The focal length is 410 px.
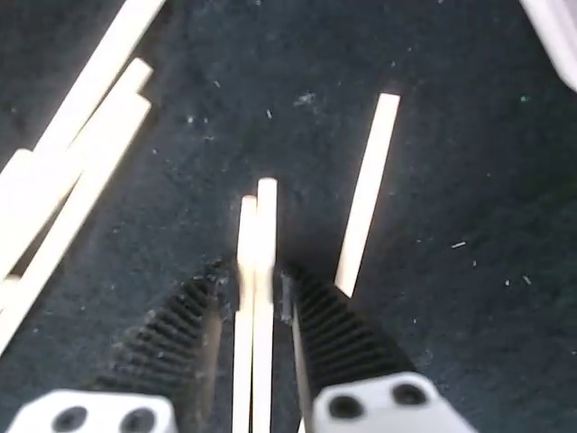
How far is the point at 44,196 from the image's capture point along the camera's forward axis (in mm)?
106

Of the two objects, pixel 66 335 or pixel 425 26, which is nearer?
pixel 425 26

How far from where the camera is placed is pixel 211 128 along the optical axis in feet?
0.324

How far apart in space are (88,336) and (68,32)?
8.7cm

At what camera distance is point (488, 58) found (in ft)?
0.305

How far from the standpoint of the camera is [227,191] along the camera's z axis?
0.106 meters

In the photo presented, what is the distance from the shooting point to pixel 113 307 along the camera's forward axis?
0.121m

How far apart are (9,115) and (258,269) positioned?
0.072m

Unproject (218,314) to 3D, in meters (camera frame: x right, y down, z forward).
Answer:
(-0.021, 0.025, 0.105)

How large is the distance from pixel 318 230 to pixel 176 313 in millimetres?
42

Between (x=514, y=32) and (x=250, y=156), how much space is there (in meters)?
0.067

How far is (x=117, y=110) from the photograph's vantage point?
96 millimetres

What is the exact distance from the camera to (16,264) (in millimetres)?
115

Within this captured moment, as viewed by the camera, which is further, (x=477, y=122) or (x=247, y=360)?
(x=247, y=360)

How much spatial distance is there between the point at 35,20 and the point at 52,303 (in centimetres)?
7.7

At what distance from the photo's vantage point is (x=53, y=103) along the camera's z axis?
0.313 feet

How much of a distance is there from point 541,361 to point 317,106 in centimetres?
10.9

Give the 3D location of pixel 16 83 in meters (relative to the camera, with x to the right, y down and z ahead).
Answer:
(-0.065, -0.031, 0.093)

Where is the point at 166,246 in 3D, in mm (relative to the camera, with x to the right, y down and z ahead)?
(-37, 8, 113)

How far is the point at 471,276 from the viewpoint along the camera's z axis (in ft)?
0.389

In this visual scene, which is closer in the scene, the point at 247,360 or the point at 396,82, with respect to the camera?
the point at 396,82
